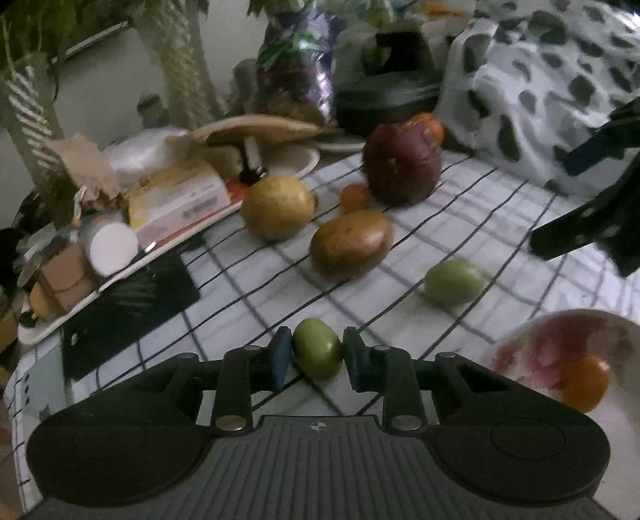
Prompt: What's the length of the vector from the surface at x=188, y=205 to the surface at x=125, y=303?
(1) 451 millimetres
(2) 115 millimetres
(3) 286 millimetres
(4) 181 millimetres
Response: (2)

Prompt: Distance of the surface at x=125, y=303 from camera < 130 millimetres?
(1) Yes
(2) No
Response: (2)

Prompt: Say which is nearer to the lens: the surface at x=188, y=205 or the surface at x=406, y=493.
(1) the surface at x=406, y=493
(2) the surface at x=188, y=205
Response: (1)

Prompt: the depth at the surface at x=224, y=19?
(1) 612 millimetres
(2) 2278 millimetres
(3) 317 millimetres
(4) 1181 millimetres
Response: (1)

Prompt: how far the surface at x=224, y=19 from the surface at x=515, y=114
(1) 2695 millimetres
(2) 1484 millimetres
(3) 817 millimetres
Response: (3)

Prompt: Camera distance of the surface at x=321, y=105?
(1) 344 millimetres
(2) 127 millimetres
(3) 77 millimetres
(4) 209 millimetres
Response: (1)

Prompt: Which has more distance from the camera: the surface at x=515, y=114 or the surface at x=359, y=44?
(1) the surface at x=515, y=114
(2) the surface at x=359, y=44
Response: (2)

